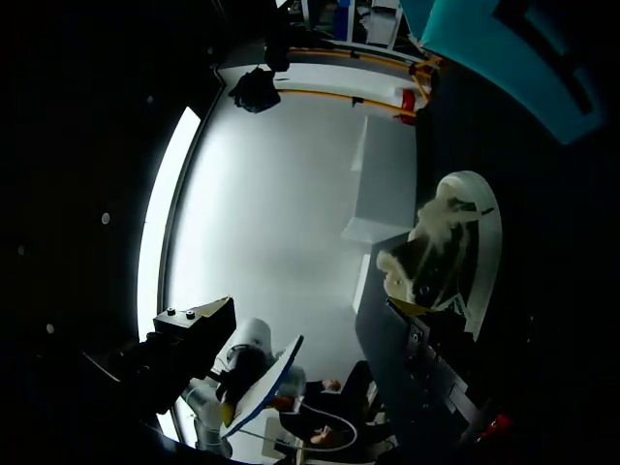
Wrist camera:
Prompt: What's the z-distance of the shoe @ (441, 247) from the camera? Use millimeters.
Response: approx. 168 millimeters

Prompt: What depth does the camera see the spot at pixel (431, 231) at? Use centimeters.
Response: approx. 18.1 centimeters

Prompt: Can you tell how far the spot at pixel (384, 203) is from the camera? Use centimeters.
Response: approx. 42.7 centimeters

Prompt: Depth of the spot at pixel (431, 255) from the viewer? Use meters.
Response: approx. 0.169 meters

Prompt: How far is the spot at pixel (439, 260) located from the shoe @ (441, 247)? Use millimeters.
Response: approx. 13 millimeters

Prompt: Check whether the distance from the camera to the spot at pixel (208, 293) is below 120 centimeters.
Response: nope

